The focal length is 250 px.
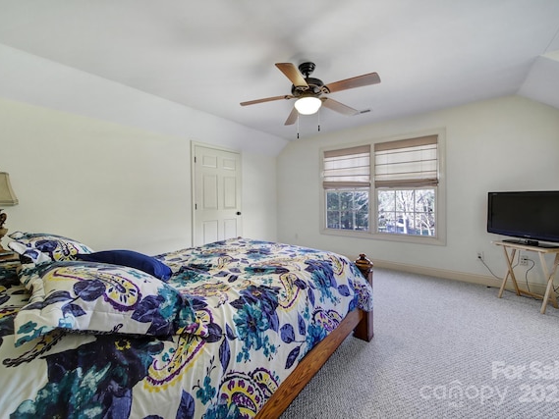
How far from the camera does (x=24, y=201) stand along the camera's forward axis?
7.88 feet

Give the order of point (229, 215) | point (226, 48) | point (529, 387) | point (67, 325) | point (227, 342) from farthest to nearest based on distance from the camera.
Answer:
point (229, 215) > point (226, 48) > point (529, 387) > point (227, 342) > point (67, 325)

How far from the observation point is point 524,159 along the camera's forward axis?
303cm

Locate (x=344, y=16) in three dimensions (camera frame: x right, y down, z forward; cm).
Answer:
(46, -136, 173)

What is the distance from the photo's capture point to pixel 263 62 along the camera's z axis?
229cm

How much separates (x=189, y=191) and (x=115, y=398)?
333 cm

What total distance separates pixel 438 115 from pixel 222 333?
406cm

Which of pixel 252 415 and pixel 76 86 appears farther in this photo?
pixel 76 86

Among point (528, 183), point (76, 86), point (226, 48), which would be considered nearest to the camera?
point (226, 48)

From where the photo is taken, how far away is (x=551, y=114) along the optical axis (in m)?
2.87

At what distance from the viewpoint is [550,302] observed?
106 inches

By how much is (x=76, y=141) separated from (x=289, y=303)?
9.65 ft

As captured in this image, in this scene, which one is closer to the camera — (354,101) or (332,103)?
(332,103)

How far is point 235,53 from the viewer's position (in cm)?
216

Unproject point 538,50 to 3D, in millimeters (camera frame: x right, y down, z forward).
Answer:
(2221, -1363, 2113)

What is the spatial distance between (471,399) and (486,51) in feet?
8.84

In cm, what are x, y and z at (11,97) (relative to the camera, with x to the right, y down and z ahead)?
(-254, -106, 233)

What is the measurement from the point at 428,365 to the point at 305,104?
235 centimetres

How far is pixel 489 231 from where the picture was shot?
306 cm

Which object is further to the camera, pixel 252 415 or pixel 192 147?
pixel 192 147

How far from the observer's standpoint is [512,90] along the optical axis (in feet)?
9.57

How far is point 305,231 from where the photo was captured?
509 centimetres

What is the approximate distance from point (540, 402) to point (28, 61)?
4507 millimetres
